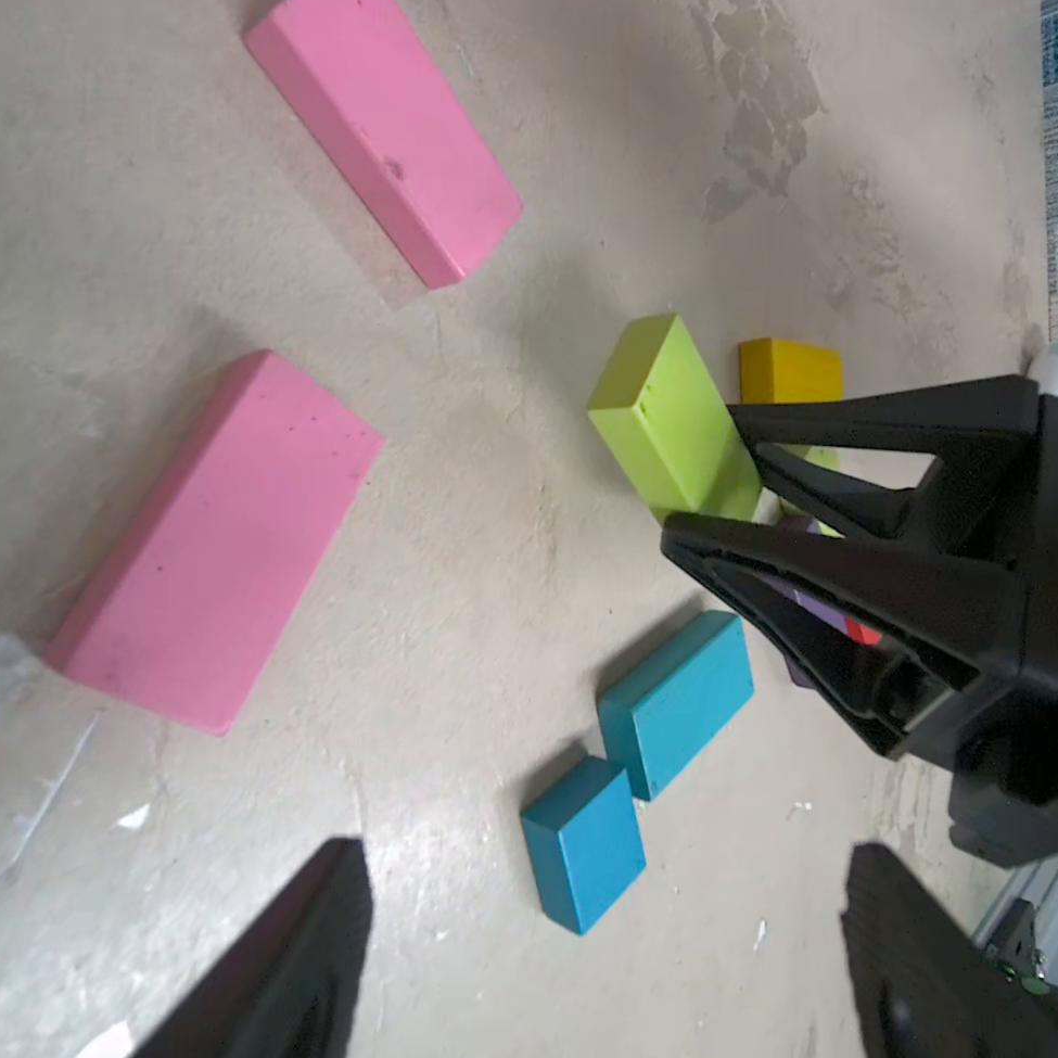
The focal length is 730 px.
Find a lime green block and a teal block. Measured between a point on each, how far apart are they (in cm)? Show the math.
Lime green block: at (660, 415), depth ≈ 17.5 cm
Teal block: at (682, 695), depth ≈ 21.7 cm
Offset across the image ≈ 7.6 cm
Depth offset = 21.7 − 17.5 = 4.2 cm
Straight-line distance = √(offset across the image² + depth offset²) = √(7.6² + 4.2²) = 8.7 cm
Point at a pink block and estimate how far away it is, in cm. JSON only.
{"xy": [175, 627], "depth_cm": 11.8}
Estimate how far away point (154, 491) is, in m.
0.13
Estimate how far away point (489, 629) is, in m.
0.18
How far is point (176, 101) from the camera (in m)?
0.13
